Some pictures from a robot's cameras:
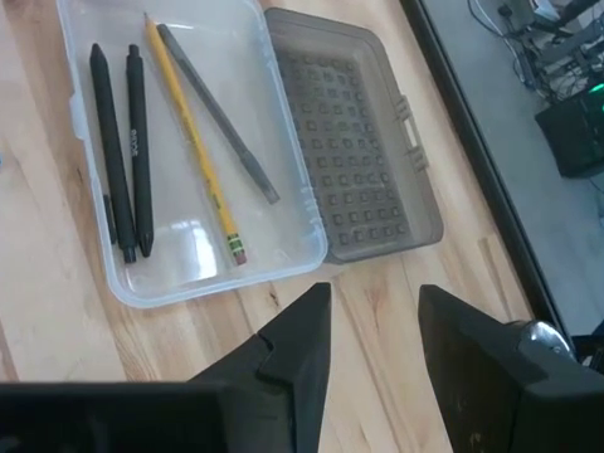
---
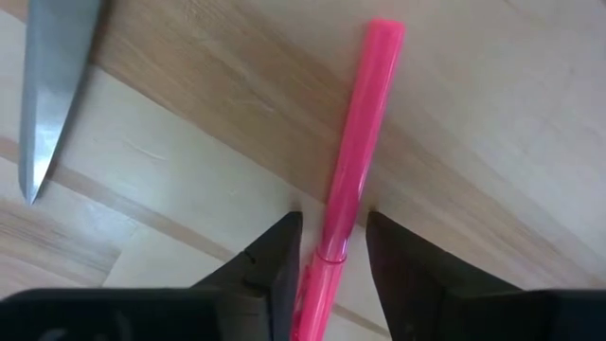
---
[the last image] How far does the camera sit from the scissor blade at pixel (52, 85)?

About 74 mm

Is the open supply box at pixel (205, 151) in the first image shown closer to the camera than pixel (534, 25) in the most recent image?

No

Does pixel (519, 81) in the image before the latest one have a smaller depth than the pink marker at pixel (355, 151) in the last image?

No

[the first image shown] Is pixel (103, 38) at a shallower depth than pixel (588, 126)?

Yes

